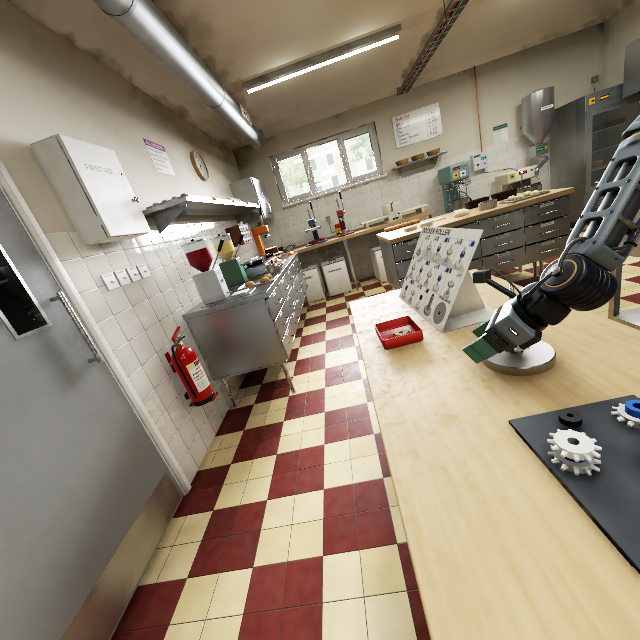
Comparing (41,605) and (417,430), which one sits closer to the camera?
(417,430)

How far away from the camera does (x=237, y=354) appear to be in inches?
87.80

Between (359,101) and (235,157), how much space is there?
2.069 m

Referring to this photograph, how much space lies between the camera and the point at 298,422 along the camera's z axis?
2.018 meters

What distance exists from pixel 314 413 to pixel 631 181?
1921 millimetres

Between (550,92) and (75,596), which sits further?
(550,92)

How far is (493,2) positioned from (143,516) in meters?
4.763

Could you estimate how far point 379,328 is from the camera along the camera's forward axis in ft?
3.234

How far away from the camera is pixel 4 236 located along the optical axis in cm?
111.3

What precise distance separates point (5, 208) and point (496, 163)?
573.4cm

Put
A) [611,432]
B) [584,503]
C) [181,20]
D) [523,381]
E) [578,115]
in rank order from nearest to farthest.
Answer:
1. [584,503]
2. [611,432]
3. [523,381]
4. [181,20]
5. [578,115]

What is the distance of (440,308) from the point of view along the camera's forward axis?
0.896m

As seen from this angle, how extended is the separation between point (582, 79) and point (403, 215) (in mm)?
3073

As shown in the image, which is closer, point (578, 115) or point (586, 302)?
point (586, 302)

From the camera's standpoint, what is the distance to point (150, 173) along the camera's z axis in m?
2.199

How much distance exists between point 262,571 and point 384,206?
4.600 meters

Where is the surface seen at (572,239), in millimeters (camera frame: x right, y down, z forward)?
(396, -126, 456)

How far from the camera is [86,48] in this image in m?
1.806

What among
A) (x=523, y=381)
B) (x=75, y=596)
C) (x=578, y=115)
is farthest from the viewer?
(x=578, y=115)

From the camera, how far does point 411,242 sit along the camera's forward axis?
2691 millimetres

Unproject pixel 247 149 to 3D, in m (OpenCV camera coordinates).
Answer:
(-1.160, -2.729, 4.651)

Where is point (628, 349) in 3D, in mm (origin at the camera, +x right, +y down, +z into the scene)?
(625, 60, 588)

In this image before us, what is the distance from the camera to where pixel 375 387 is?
0.711m
